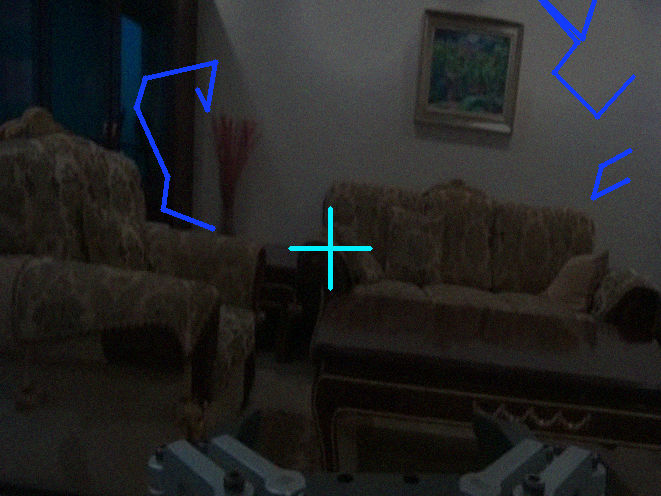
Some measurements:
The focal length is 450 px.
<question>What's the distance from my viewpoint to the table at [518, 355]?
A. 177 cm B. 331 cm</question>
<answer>A</answer>
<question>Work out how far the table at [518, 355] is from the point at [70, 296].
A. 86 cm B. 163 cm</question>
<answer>B</answer>
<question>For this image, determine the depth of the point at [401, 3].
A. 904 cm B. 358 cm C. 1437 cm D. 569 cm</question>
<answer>B</answer>
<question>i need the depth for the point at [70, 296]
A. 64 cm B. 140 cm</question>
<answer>B</answer>
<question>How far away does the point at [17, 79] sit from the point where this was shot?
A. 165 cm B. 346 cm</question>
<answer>B</answer>
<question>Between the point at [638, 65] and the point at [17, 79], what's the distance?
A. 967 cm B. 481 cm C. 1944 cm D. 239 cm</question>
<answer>B</answer>
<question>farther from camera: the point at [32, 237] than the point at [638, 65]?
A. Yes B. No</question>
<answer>B</answer>
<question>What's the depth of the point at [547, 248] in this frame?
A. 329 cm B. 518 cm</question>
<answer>A</answer>
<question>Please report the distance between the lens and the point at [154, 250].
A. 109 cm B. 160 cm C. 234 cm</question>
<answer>C</answer>
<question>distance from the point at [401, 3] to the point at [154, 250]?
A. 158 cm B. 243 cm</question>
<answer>B</answer>
